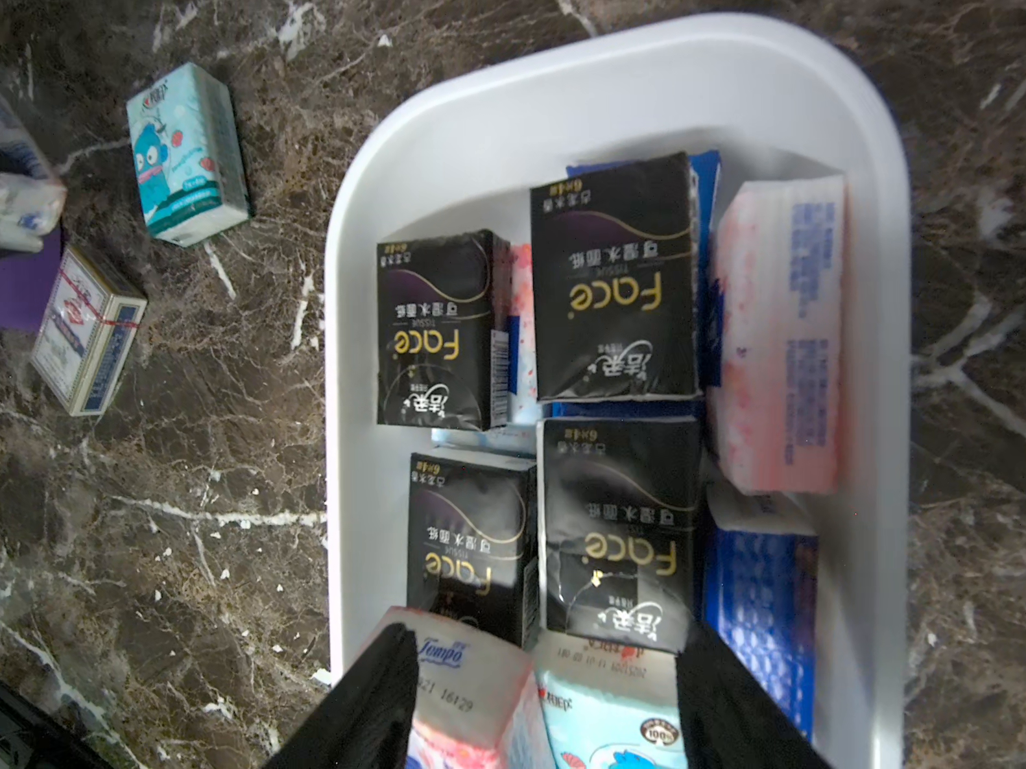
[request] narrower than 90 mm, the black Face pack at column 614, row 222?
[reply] yep
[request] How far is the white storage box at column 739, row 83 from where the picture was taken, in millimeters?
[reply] 113 mm
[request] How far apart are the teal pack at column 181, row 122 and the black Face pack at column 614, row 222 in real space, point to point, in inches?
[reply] 9.9 in
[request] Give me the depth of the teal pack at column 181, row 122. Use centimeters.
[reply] 23.0 cm
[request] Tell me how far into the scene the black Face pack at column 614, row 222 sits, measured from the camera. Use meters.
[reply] 0.123 m
